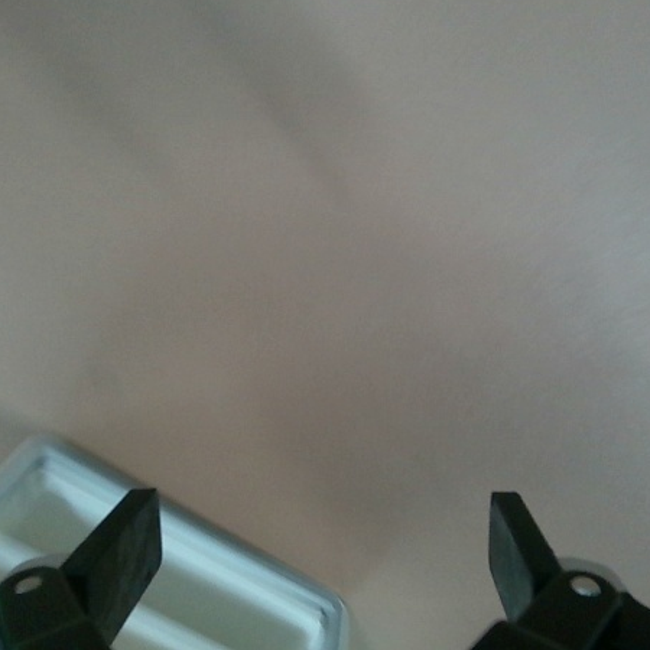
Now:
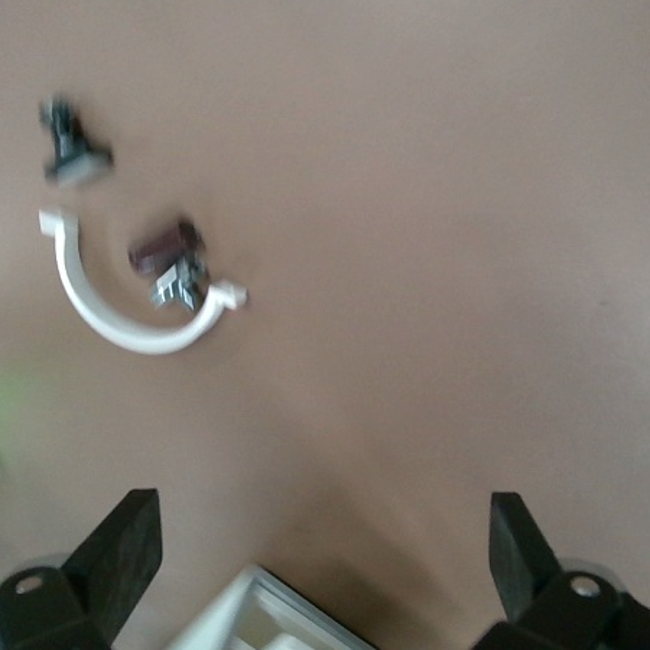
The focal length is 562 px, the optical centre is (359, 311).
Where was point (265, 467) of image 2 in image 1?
[18, 274]
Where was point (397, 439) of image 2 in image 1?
[200, 190]
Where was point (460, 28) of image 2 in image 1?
out of view
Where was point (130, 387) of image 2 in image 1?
out of view
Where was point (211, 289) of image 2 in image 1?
out of view
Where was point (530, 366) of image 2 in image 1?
[385, 10]
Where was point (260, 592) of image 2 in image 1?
[50, 475]
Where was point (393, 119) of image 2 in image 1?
out of view
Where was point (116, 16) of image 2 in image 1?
out of view
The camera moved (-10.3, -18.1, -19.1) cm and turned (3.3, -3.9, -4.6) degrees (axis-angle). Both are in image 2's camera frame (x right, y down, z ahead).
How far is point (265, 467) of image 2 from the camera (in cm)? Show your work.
Same point in image 1: (18, 274)
Lens distortion: small
Without the rotation = (18, 274) rotated by (-3.3, 3.9, 4.6) degrees = (72, 283)
Shift in x = 72 - 265 = -193 px
Pixels from centre = 72 - 359 = -287 px
Depth = (focal length * move right - pixels from centre * move ahead) / shift = (562 * (-10.3) - (-287) * (-19.1)) / (-193) = (-5788.6 - 5481.7) / (-193) = -11270.3 / (-193) = 58.4 cm
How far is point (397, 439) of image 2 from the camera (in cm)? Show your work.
Same point in image 1: (200, 190)
Lens distortion: small
Without the rotation = (200, 190) rotated by (-3.3, 3.9, 4.6) degrees = (251, 215)
Shift in y = 215 - 439 = -224 px
Pixels from centre = 215 - 311 = -96 px
Depth = (focal length * move down - pixels from centre * move ahead) / shift = (562 * (-18.1) - (-96) * (-19.1)) / (-224) = (-10172.2 - 1833.6) / (-224) = -12005.8 / (-224) = 53.6 cm
